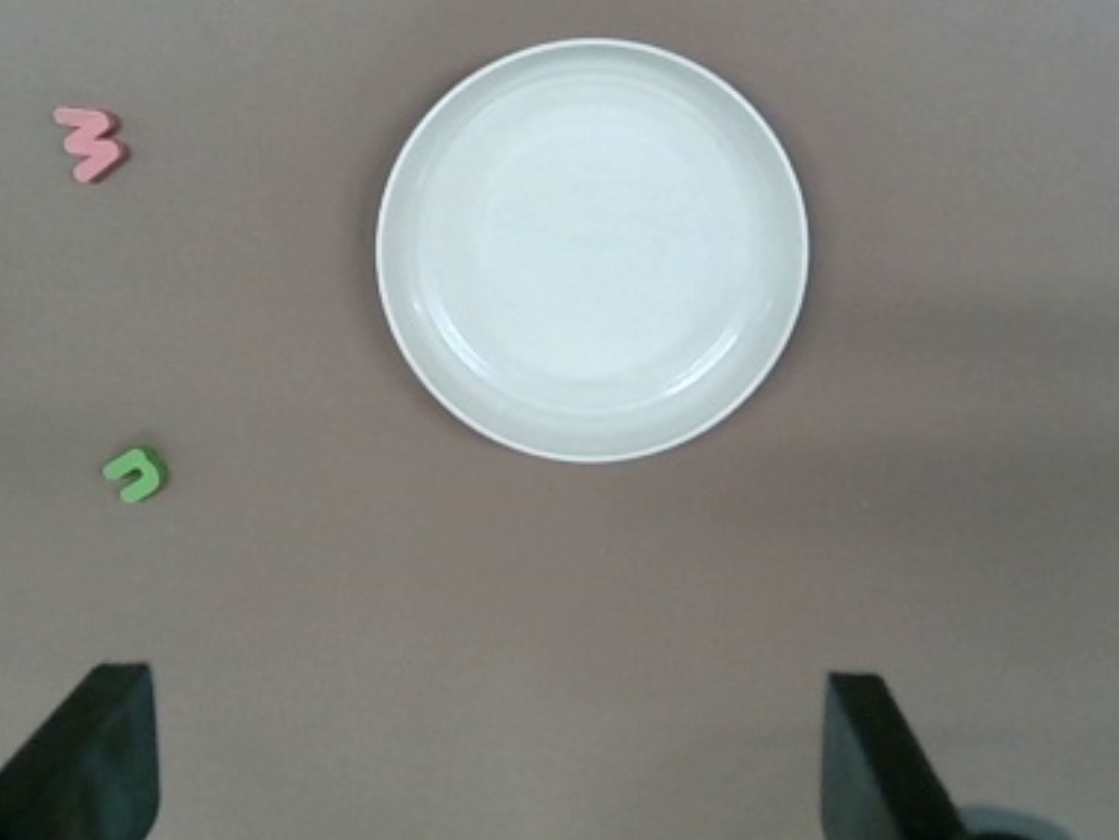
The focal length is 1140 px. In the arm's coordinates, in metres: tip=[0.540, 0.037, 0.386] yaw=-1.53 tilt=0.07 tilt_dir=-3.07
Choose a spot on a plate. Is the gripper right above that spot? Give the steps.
Plate: at (588, 218)
Spot straight below the gripper: (540, 255)
Gap right in the picture ≈ 0.024 m
Gap up in the picture ≈ 0.017 m
Picture right, in the arm's axes = (cos(yaw), sin(yaw)) = (cos(-1.53), sin(-1.53)) = (0.041, -0.999)
Picture up, in the arm's axes = (-sin(yaw), cos(yaw)) = (0.999, 0.041)
Move = gap right × picture right + gap up × picture up = 0.024 × (0.041, -0.999) + 0.017 × (0.999, 0.041) = (0.018, -0.023) m
Target = tip + move = (0.540, 0.037) + (0.018, -0.023) = (0.558, 0.014) m
Length of the move = √(0.018² + (-0.023)²) = 0.029 m
Lined up (within 0.02 m)? 0.029 ≥ 0.02, so no
